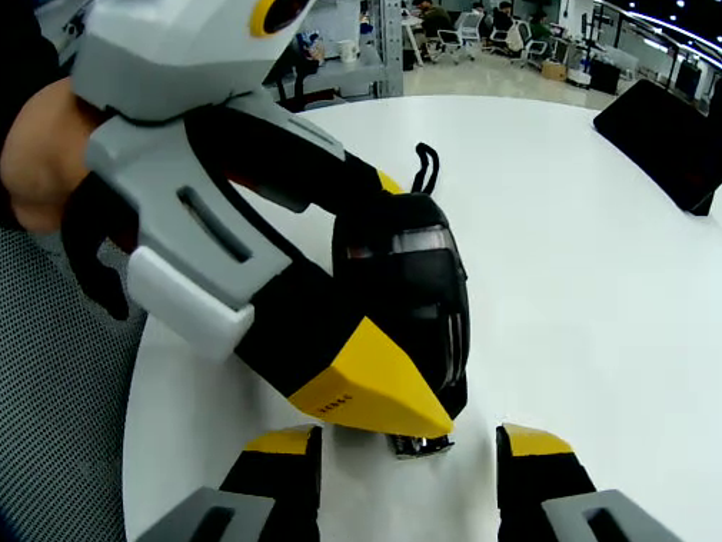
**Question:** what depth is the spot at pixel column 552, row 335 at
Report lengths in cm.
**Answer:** The depth is 14.7 centimetres.

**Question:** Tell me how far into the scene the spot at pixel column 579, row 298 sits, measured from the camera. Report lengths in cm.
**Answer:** 16.0 centimetres.

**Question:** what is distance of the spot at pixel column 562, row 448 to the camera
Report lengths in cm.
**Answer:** The camera is 6.9 centimetres from the spot at pixel column 562, row 448.

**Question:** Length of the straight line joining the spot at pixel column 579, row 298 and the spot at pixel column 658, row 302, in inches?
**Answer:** Somewhere around 3.1 inches.

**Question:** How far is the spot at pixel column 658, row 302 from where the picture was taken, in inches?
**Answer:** Its depth is about 5.6 inches.

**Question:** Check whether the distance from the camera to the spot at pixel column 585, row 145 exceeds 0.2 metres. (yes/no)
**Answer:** yes

